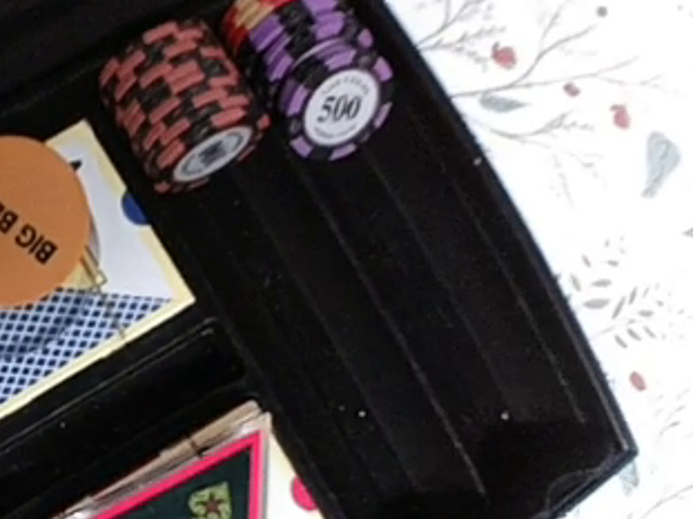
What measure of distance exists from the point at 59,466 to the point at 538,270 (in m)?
0.161

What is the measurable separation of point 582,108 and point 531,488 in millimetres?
150

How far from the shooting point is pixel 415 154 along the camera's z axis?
0.250m

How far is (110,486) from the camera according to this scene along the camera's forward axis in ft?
0.662

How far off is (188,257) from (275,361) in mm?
42

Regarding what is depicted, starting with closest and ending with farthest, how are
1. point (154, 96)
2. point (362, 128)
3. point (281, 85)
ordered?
point (154, 96)
point (281, 85)
point (362, 128)

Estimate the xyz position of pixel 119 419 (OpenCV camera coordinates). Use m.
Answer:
(-0.067, 0.048, 0.216)

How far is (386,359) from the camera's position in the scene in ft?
0.782

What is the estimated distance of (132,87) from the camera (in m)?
0.206

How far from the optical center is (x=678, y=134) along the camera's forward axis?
306mm

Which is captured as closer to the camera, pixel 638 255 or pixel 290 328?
pixel 290 328

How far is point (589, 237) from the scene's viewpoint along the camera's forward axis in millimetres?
285

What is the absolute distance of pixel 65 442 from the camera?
0.210m

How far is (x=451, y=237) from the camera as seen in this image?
25.3cm

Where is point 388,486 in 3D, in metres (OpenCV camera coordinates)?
(0.014, 0.070, 0.231)

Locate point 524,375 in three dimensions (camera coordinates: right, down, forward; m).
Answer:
(0.061, 0.038, 0.253)

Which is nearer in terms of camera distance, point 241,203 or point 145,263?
point 145,263

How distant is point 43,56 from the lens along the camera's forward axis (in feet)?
0.665

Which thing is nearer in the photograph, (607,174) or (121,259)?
(121,259)

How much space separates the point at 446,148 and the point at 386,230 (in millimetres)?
34

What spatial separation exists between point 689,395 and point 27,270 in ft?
0.830

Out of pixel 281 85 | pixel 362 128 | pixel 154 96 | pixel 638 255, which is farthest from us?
pixel 638 255

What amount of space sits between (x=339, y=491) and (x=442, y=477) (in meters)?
0.034
